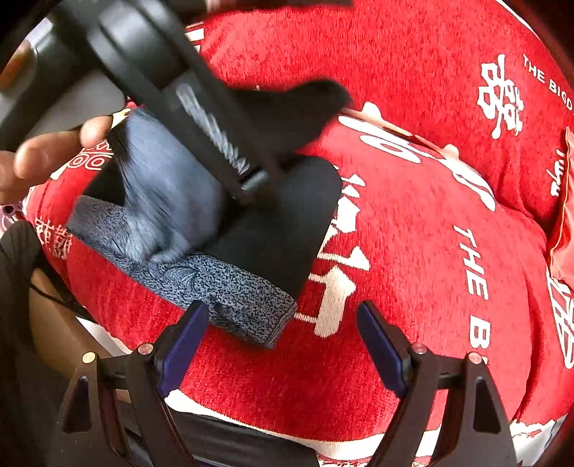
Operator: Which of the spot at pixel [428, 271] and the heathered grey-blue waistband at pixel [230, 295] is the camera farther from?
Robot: spot at pixel [428, 271]
